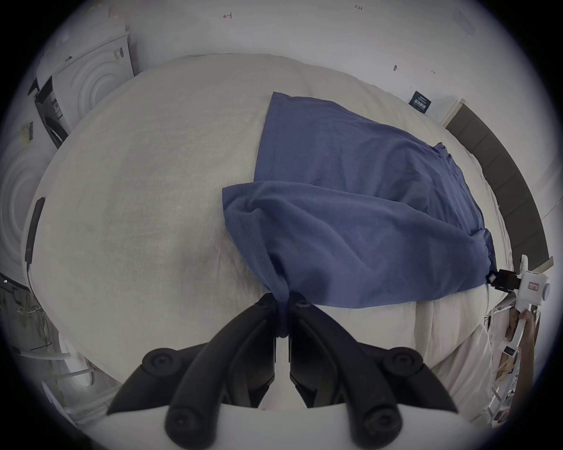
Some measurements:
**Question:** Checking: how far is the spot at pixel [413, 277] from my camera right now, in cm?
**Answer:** 16.3 cm.

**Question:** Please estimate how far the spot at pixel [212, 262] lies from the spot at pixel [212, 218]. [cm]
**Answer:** 4.2 cm.

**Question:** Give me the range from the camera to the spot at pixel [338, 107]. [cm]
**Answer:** 28.2 cm.

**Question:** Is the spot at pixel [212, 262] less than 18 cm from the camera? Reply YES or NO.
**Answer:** YES.

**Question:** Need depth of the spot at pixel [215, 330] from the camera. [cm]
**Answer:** 11.6 cm.

